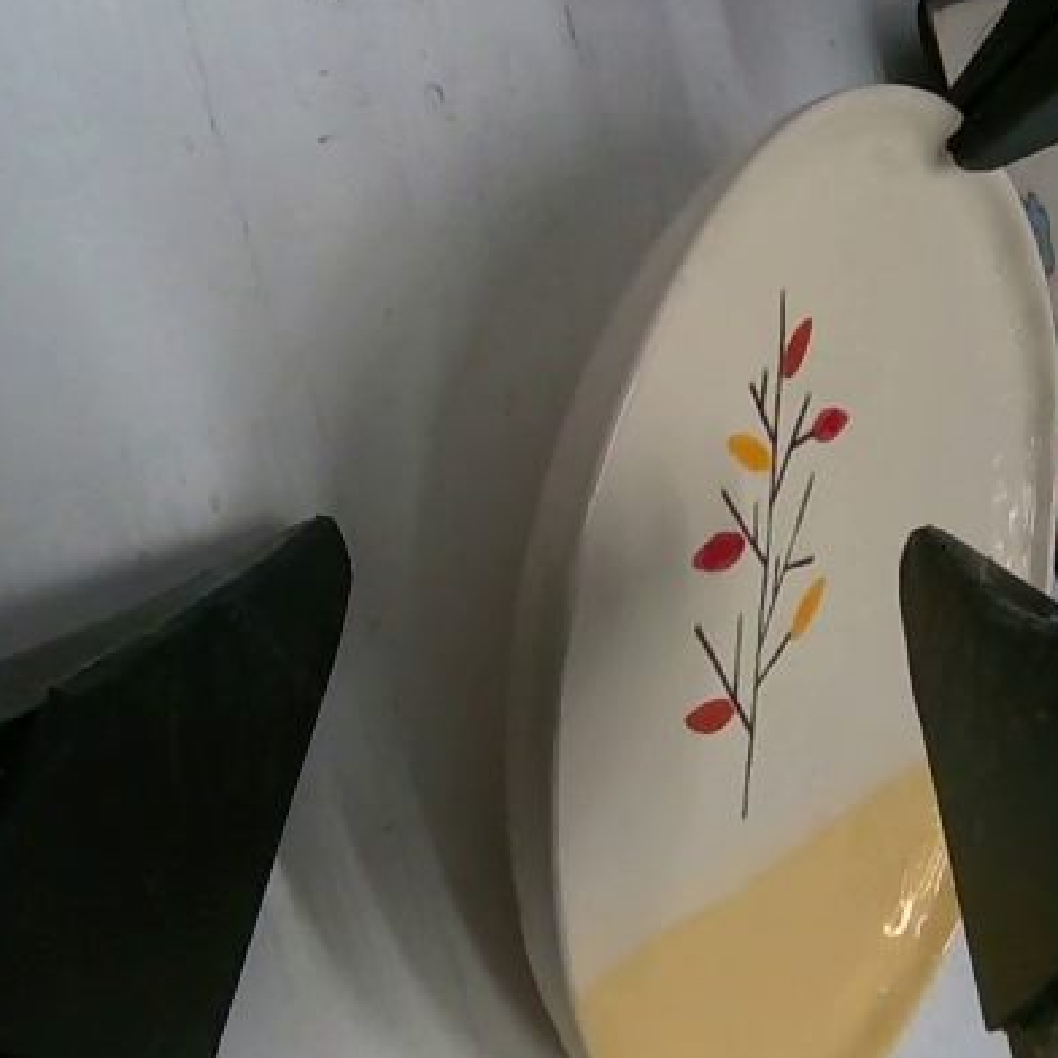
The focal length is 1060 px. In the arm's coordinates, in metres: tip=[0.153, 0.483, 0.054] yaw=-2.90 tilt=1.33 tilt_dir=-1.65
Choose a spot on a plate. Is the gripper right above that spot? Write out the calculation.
Plate: at (819, 376)
Going straight down, the gripper lands at: (450, 570)
Offset right in the image: about 0.059 m
Offset up in the image: about 0.041 m
Image right, in the arm's axes = (cos(yaw), sin(yaw)) = (cos(-2.90), sin(-2.90)) = (-0.971, -0.239)
Image up, in the arm's axes = (-sin(yaw), cos(yaw)) = (0.239, -0.971)
Move = offset right * image right + offset up * image up = 0.059 * (-0.971, -0.239) + 0.041 * (0.239, -0.971) = (-0.047, -0.054) m
Goal = tip + move = (0.153, 0.483) + (-0.047, -0.054) = (0.106, 0.429) m
Distance to move = sqrt((-0.047)^2 + (-0.054)^2) = 0.072 m
Lined up (within 0.02 m)? 0.072 >= 0.02, so no
